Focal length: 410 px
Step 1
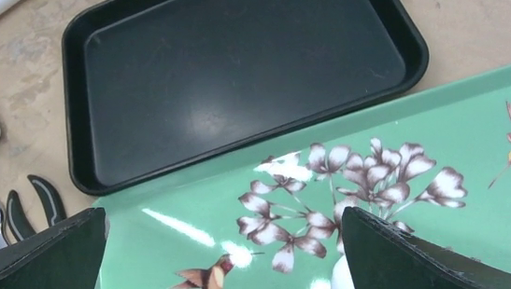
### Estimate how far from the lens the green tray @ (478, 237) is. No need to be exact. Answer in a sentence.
Relative to the camera, the green tray @ (478, 237) sits at a depth of 30 centimetres.

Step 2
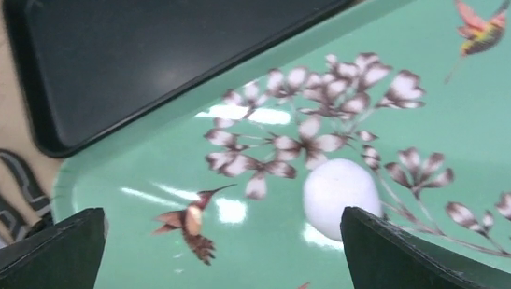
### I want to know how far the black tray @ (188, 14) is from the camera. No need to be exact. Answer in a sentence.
The black tray @ (188, 14) sits 39 centimetres from the camera.

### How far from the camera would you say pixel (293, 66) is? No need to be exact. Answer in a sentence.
Along the camera's viewing axis, pixel (293, 66) is 35 centimetres out.

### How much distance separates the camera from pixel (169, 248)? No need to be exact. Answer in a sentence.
The distance from the camera to pixel (169, 248) is 33 centimetres.

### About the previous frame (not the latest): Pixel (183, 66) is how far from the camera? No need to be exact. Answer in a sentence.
As far as I can tell, pixel (183, 66) is 43 centimetres from the camera.

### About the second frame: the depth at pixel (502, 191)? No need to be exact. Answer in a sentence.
The depth at pixel (502, 191) is 29 centimetres.

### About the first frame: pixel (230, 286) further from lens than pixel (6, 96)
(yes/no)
no

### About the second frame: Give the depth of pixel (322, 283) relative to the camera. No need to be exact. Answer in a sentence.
The camera sees pixel (322, 283) at a depth of 29 centimetres.

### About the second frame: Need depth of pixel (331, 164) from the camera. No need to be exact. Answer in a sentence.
As far as I can tell, pixel (331, 164) is 30 centimetres from the camera.

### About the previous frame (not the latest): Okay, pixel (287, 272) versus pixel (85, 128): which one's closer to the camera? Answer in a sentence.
Looking at pixel (287, 272) and pixel (85, 128), what sits nearer the lens is pixel (287, 272).

